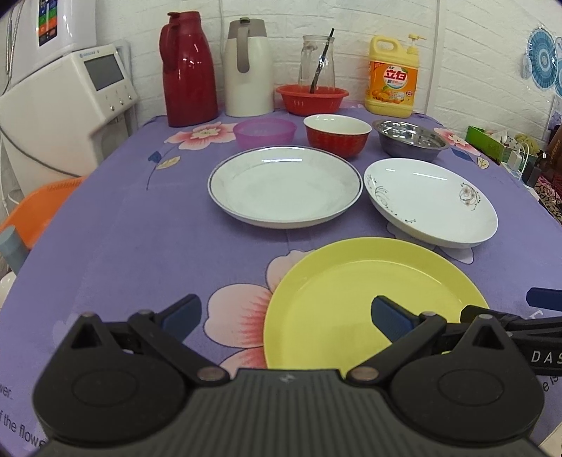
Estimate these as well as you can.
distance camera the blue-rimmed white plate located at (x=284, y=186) 12.4 inches
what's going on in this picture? a black gripper is held over a purple-covered table with a yellow dish up front, white dishes and small bowls behind it, and tall jugs and a yellow bottle near a white brick wall.
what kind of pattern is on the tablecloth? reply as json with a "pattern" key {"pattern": "floral"}
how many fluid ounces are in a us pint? 16 fluid ounces
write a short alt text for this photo a robot gripper faces a table set with dishes, bowls and jugs.
